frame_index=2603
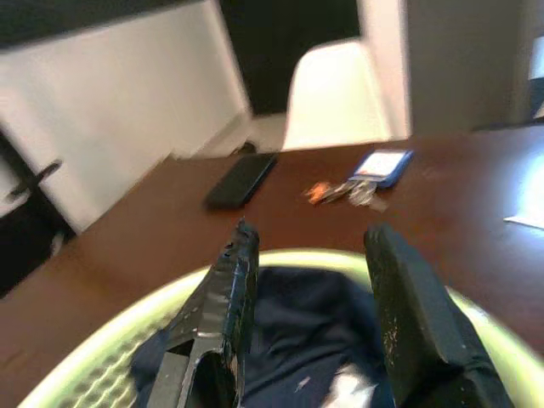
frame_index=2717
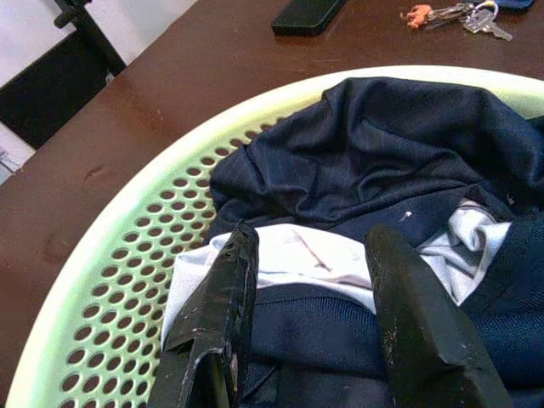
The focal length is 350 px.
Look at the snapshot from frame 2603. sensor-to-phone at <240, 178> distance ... 0.60 m.
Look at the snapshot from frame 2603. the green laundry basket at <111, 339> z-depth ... 0.25 m.
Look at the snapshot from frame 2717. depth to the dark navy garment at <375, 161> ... 0.19 m.
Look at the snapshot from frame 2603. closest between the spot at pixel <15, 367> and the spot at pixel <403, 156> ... The spot at pixel <15, 367>.
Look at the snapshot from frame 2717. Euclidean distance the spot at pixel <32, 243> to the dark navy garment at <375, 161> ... 0.37 m.
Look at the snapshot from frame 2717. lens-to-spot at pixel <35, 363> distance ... 0.16 m.
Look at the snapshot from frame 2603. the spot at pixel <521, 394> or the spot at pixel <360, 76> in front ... The spot at pixel <521, 394>.
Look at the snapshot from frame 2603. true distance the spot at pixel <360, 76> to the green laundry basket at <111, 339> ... 0.96 m.
